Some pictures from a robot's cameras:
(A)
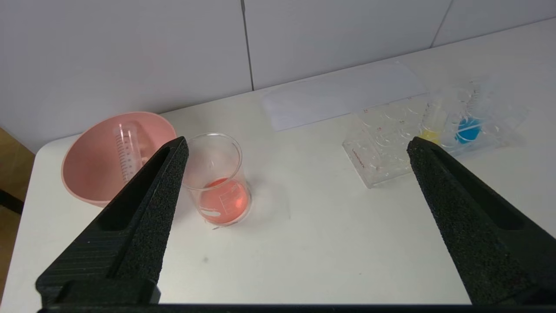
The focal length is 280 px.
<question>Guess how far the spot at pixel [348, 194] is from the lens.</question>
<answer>Approximately 40.6 cm</answer>
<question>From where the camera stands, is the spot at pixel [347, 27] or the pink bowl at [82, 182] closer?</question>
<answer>The pink bowl at [82, 182]</answer>
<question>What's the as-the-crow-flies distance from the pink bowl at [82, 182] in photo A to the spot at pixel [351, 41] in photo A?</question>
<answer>Approximately 49.8 cm</answer>
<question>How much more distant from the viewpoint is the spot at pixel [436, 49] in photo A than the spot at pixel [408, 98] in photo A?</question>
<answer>Approximately 8.3 cm</answer>
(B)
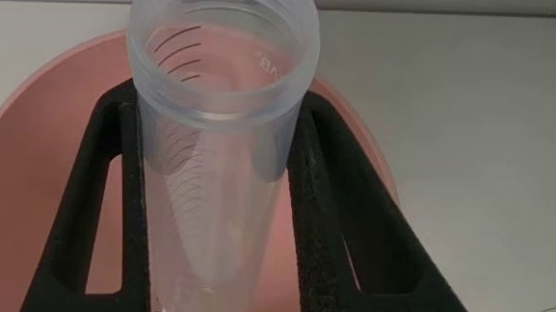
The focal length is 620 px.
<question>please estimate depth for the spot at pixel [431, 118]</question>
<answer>Approximately 32.8 cm</answer>
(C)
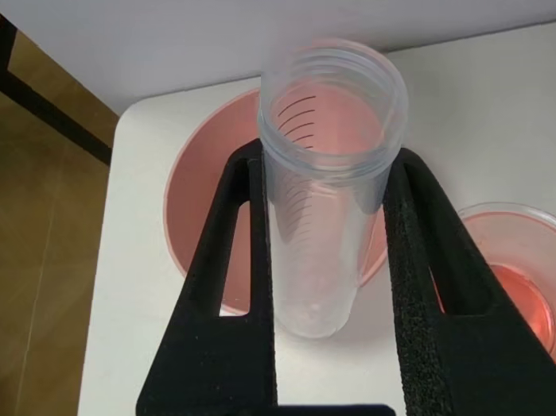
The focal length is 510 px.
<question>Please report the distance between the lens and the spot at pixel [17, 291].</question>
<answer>Approximately 136.0 cm</answer>
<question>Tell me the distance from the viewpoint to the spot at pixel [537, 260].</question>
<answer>Approximately 26.1 cm</answer>
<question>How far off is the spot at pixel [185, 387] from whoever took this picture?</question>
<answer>Approximately 7.1 cm</answer>
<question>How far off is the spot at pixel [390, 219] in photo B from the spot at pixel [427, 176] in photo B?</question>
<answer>Approximately 22.6 cm</answer>
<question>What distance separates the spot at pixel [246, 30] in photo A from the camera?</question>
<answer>Approximately 44.8 cm</answer>
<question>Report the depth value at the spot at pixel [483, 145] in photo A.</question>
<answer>Approximately 44.4 cm</answer>
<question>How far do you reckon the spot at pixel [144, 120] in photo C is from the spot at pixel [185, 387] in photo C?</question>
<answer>Approximately 40.7 cm</answer>
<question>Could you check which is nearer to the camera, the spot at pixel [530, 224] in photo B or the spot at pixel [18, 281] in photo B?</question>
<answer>The spot at pixel [18, 281] in photo B</answer>
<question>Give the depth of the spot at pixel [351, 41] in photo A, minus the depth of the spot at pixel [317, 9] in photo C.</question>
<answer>17.0 cm</answer>
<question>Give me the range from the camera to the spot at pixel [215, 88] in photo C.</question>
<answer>Approximately 43.9 cm</answer>
